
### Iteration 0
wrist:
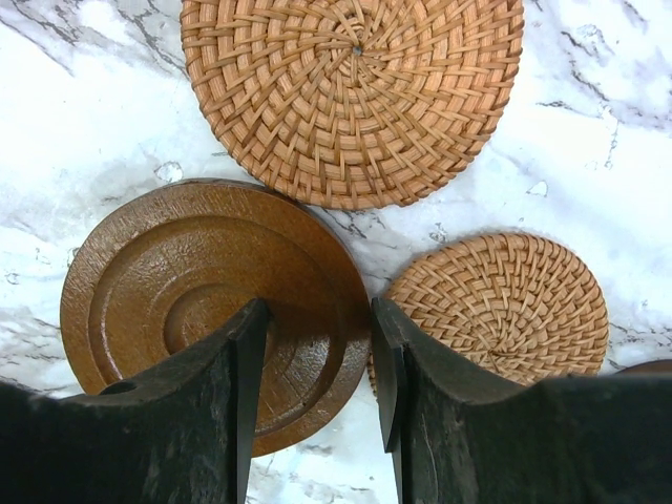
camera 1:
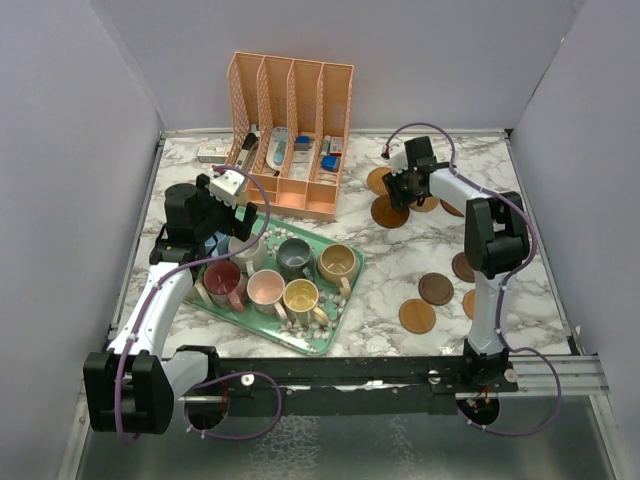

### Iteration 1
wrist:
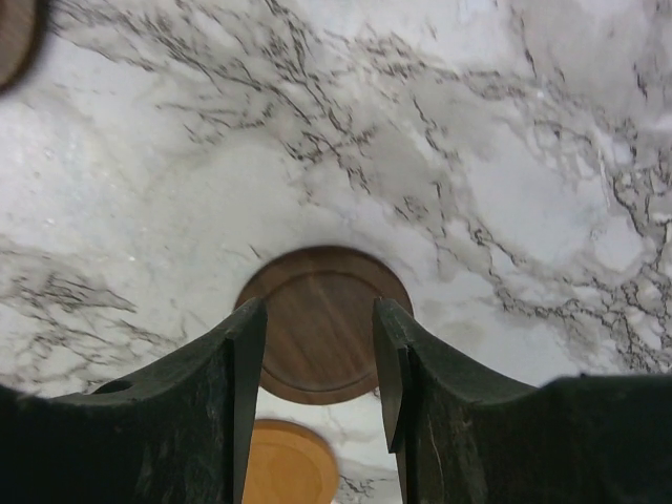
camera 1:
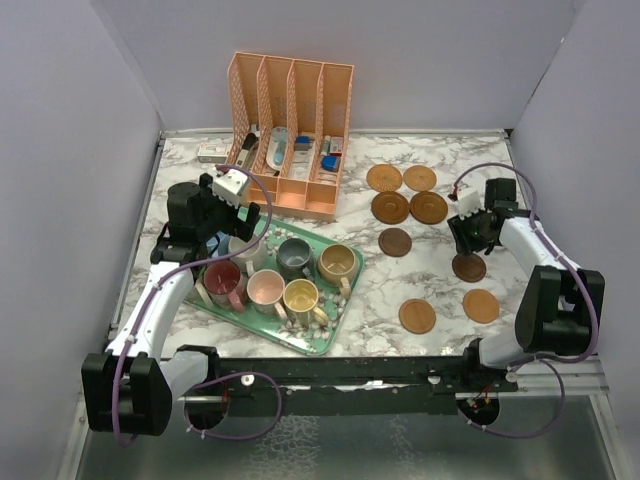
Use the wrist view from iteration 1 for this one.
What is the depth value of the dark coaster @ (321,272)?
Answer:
Approximately 7.7 inches.
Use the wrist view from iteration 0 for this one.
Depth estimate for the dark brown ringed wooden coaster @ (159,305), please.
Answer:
Around 5.7 inches.
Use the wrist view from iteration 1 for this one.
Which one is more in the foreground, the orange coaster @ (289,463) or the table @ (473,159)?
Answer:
The nearer one is the table.
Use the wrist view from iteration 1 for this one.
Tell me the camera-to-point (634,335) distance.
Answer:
Somewhere near 9.1 inches.
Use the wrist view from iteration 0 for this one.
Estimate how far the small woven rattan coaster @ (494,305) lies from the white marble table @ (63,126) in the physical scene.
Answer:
Around 6.4 inches, point to point.
